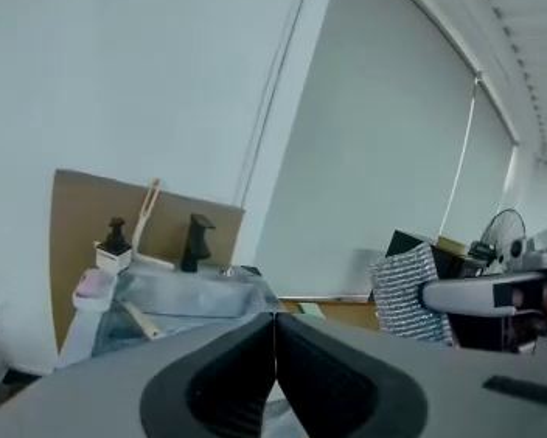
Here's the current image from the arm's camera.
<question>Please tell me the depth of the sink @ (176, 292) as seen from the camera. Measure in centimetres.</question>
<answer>Approximately 63.7 centimetres.</answer>
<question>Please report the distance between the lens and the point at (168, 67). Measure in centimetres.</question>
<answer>Its depth is about 59.2 centimetres.</answer>
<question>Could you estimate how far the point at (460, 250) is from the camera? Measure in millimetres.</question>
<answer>Its depth is about 935 millimetres.</answer>
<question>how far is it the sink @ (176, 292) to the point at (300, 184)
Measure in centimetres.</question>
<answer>approx 70.9 centimetres</answer>
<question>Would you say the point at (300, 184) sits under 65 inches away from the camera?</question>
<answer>Yes.</answer>
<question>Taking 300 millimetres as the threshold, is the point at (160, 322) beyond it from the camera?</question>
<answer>Yes.</answer>
